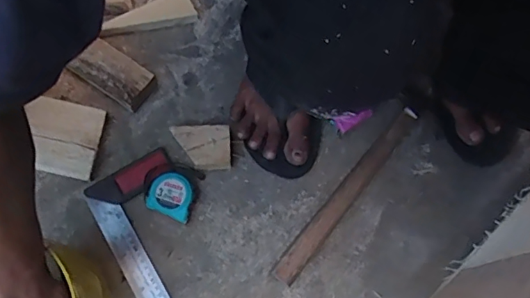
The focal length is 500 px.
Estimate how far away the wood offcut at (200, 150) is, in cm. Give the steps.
Edges: (170, 131), (230, 131)
Actual size ≈ 8.3 cm
Size in pixels = 230 - 170 = 60 px
Depth = focal length × actual size / size in pixels = 500 × 8.3 / 60 = 69.2 cm
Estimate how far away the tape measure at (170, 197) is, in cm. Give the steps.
Edges: (145, 179), (195, 198)
Actual size ≈ 7.3 cm
Size in pixels = √((195 - 145)² + (198 - 179)²) = 53 px
Depth = focal length × actual size / size in pixels = 500 × 7.3 / 53 = 68.9 cm
